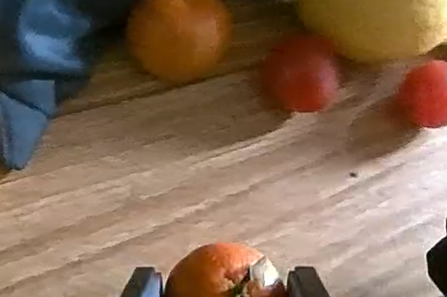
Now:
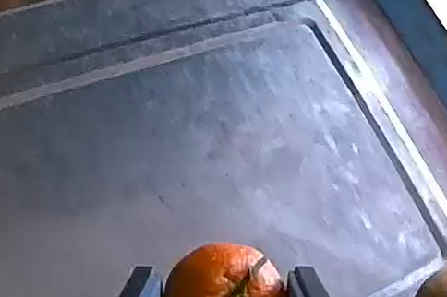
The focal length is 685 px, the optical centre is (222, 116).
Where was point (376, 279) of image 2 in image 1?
out of view
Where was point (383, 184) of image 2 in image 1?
out of view
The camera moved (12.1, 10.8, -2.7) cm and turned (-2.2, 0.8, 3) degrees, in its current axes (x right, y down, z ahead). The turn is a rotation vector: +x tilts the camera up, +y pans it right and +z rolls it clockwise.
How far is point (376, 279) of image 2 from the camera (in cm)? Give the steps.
Match in image 1: out of view, so can't triangulate
Depth ≈ 20.8 cm
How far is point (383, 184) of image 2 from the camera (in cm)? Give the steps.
Match in image 1: out of view, so can't triangulate
Depth ≈ 22.6 cm
